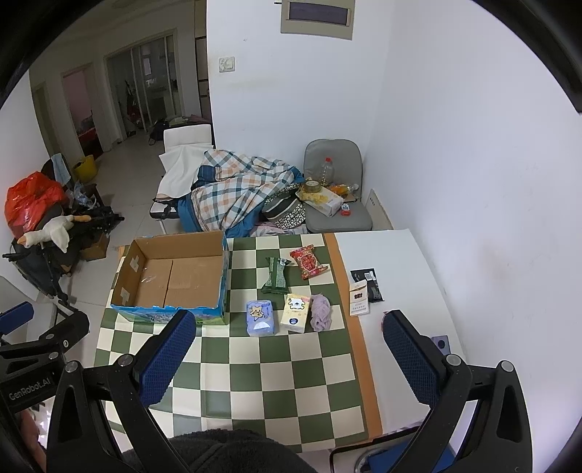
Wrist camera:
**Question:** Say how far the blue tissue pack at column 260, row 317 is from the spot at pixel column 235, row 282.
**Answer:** 6.2 in

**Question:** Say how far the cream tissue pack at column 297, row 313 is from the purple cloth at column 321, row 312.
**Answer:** 2.5 in

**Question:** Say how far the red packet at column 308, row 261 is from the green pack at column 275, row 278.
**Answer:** 4.8 in

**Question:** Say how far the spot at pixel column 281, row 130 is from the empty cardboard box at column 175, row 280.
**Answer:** 41.1 in

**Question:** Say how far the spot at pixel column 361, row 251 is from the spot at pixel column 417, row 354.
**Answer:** 28.0 in

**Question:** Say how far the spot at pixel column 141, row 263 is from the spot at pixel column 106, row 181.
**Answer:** 114.6 in

